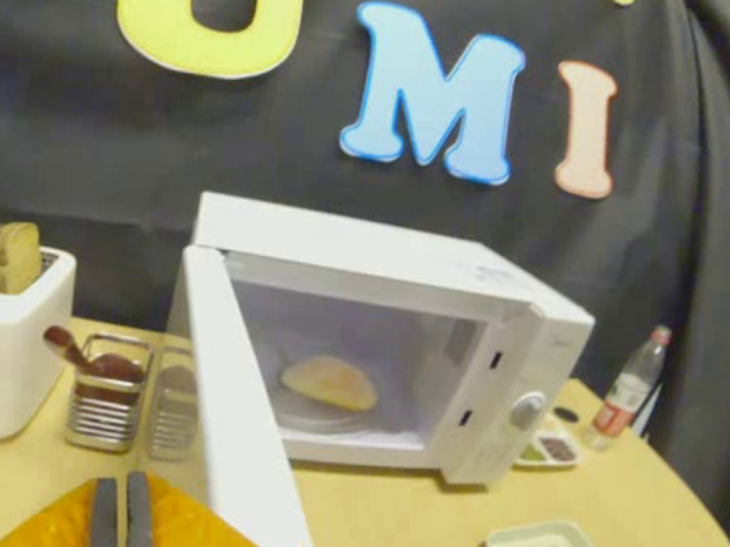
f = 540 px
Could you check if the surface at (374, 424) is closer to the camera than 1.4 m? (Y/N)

Y

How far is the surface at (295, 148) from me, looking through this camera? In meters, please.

0.850 m

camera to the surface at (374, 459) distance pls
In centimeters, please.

60.9 cm

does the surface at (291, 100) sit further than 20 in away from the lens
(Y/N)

Y

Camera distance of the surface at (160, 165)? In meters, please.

0.751 m

